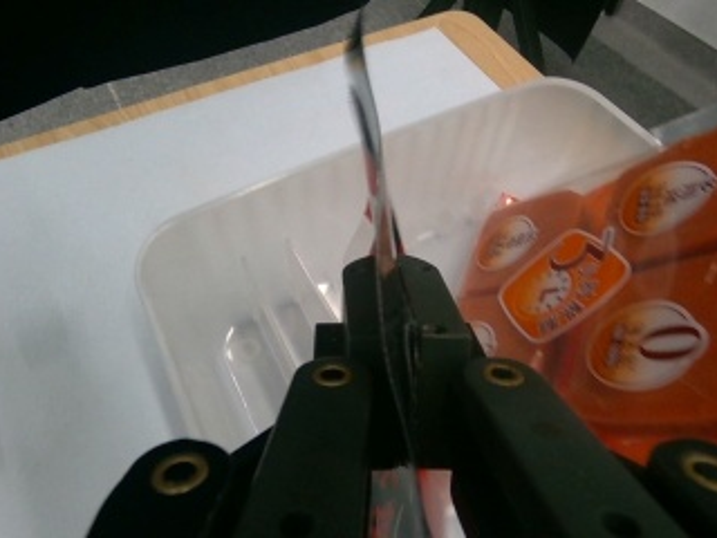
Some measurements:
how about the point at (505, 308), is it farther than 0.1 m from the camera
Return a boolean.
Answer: true
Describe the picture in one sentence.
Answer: A black gripper holds a thin, shiny item over a translucent plastic container on a white-topped table, with orange printed packaging at the right.
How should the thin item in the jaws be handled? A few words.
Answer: Grip gently, avoid crushing it
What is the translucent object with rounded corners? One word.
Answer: Container
